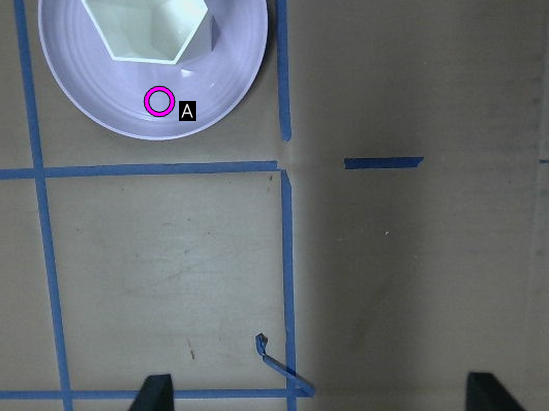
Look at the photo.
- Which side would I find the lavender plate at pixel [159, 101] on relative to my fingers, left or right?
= left
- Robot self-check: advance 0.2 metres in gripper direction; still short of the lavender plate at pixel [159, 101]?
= yes
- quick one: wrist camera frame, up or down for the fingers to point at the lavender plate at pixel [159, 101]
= up
